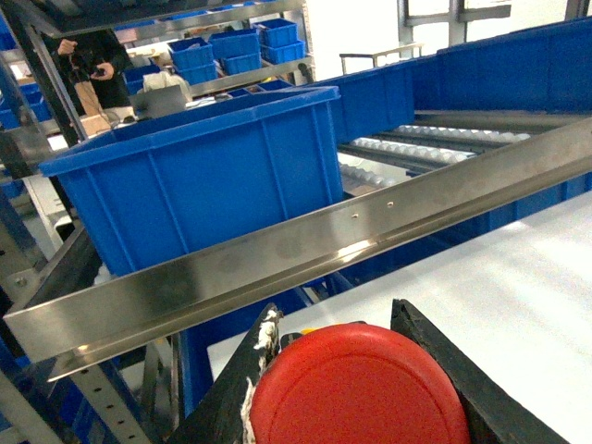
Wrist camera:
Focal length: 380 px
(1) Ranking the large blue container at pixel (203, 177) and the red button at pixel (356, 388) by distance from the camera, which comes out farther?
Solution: the large blue container
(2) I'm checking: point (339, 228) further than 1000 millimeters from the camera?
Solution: no
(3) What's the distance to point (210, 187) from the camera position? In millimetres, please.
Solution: 457 millimeters
